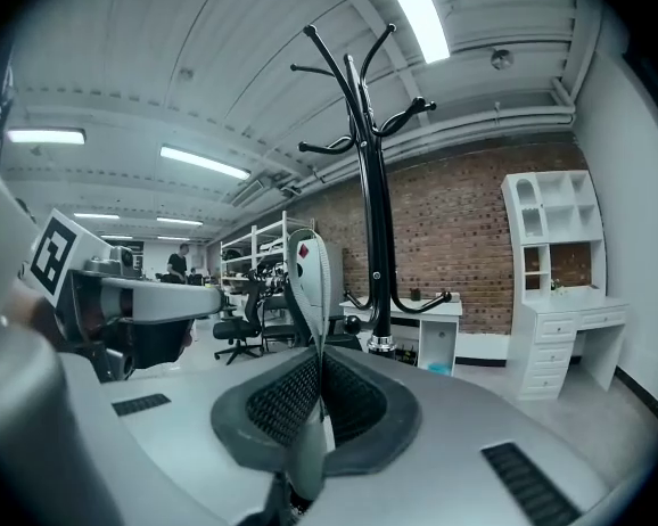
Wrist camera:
(1) What's the depth of point <402, 270> in this frame?
A: 1.4 m
B: 3.1 m
C: 0.9 m
D: 2.1 m
Solution: D
(2) What's the camera-distance offset of point <166, 238> beyond point <465, 237>?
A: 0.7 m
B: 0.4 m
C: 2.9 m
D: 1.4 m
Solution: C
(3) Find the depth of point <452, 212>.
A: 2.6 m
B: 1.7 m
Solution: B
(4) what depth is point <263, 146> at
A: 8.8 m
B: 2.0 m
C: 1.0 m
D: 4.2 m
Solution: B
(5) Camera distance of point <285, 157>?
A: 1.1 m
B: 0.5 m
C: 2.3 m
D: 5.0 m
Solution: C
